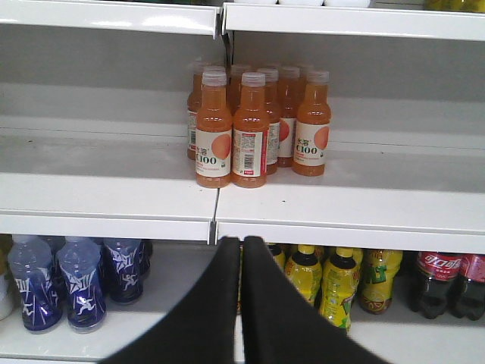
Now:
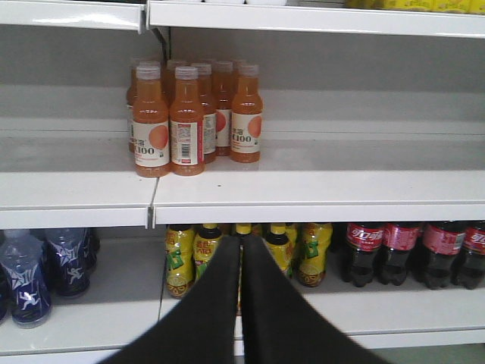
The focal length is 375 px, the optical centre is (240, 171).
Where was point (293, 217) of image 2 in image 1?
[366, 241]
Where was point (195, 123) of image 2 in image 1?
[260, 133]
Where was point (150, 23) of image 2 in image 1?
[226, 27]
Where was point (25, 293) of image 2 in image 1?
[82, 298]
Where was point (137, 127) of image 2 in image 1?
[200, 135]
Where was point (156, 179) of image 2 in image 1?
[216, 190]
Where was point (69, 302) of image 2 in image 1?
[122, 308]
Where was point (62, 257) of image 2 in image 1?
[118, 263]
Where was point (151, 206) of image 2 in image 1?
[213, 221]
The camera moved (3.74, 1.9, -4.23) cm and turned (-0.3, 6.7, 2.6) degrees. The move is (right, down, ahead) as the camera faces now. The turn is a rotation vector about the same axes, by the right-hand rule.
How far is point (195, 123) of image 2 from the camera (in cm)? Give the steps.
Match in image 1: (260, 133)
Lens distortion: small
With the camera's turn undone = (260, 133) rotated by (0.3, -6.7, -2.6) degrees = (214, 131)
Disparity in x = 214 - 195 = 19 px
Pixels from centre = 214 - 240 = -26 px
Depth = (focal length * move right - pixels from centre * move ahead) / disparity = (375 * 3.74 - (-26) * (-4.23)) / 19 = (1402.5 - 109.98) / 19 = 1292.52 / 19 = 68.0 cm
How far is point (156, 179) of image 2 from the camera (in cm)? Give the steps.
Match in image 1: (216, 190)
Lens distortion: small
With the camera's turn undone = (216, 190) rotated by (0.3, -6.7, -2.6) degrees = (172, 190)
Disparity in x = 172 - 156 = 16 px
Pixels from centre = 172 - 240 = -68 px
Depth = (focal length * move right - pixels from centre * move ahead) / disparity = (375 * 3.74 - (-68) * (-4.23)) / 16 = (1402.5 - 287.64) / 16 = 1114.86 / 16 = 69.7 cm
